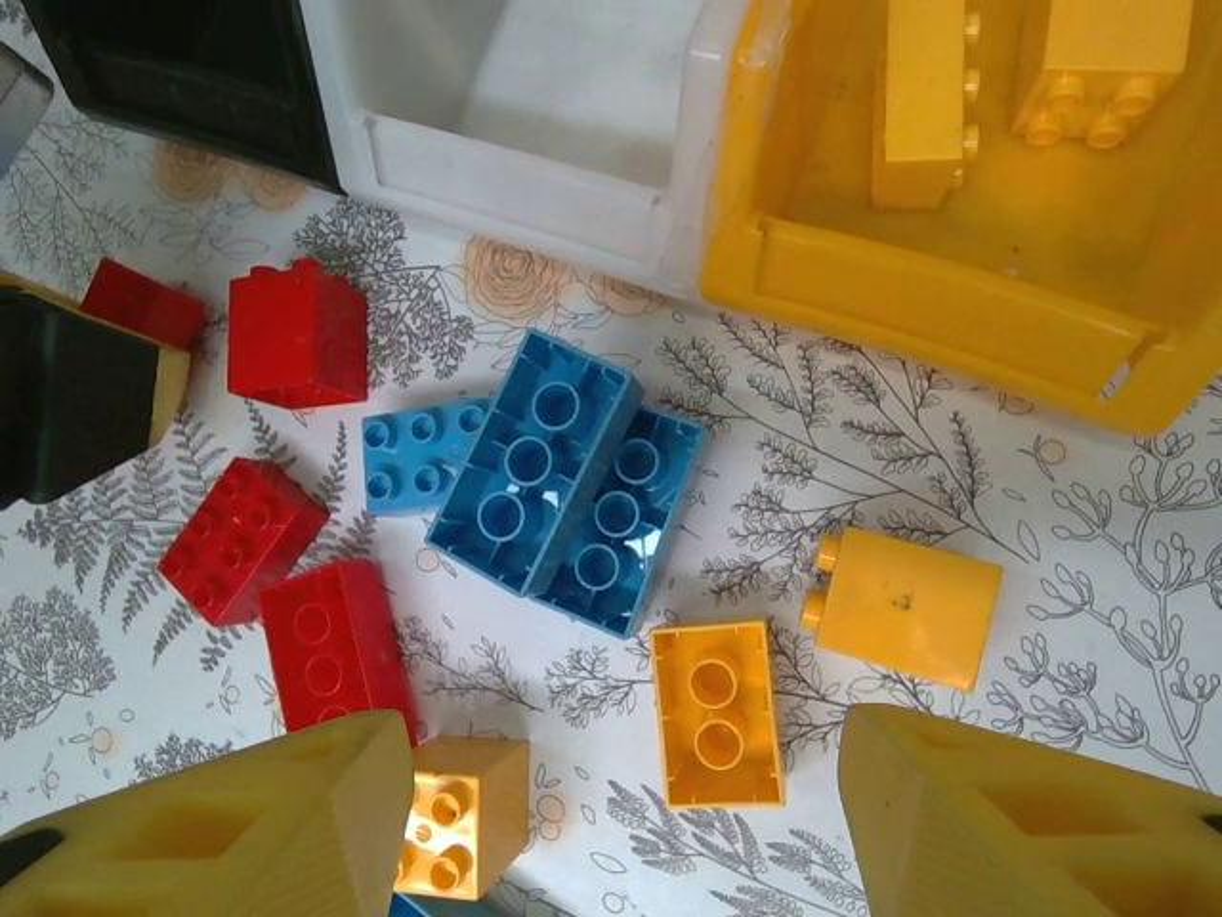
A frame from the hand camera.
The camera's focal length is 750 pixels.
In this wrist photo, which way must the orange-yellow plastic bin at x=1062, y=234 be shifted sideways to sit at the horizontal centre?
Left
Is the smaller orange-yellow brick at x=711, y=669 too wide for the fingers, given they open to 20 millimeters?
Yes
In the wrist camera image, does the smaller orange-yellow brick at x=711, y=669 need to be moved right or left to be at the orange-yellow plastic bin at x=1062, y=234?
Right
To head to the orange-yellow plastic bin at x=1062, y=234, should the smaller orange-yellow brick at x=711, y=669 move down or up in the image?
Up
